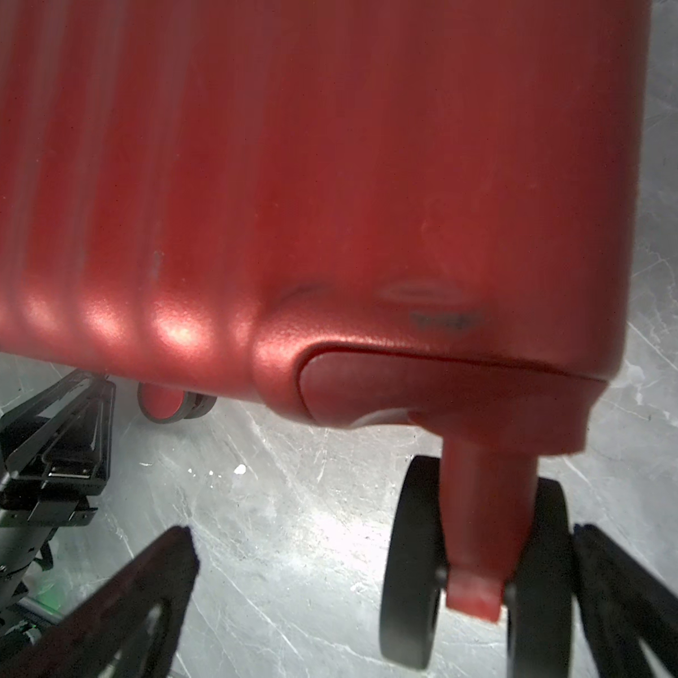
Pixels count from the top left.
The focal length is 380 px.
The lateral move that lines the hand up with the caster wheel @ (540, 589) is 34 millimetres right.
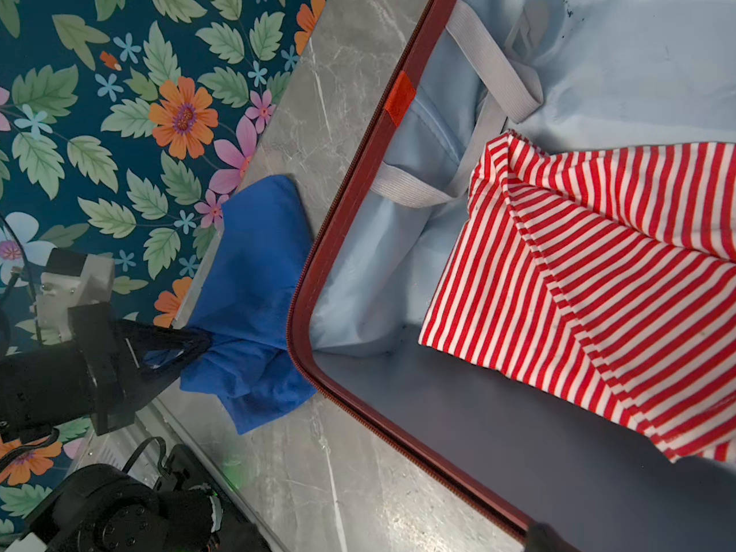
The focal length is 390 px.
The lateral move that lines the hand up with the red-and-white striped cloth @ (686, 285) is 182 millimetres right.
